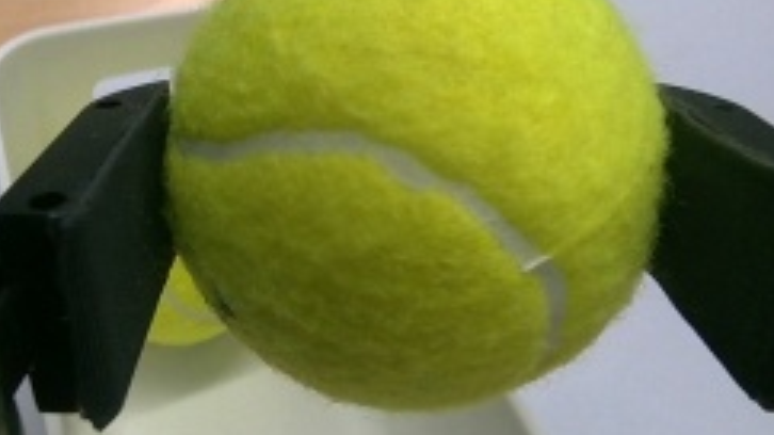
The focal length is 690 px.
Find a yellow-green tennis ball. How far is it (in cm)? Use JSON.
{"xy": [420, 135], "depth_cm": 7.7}
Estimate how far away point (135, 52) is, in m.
0.227
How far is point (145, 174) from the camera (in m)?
0.094
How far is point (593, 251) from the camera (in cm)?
8.4
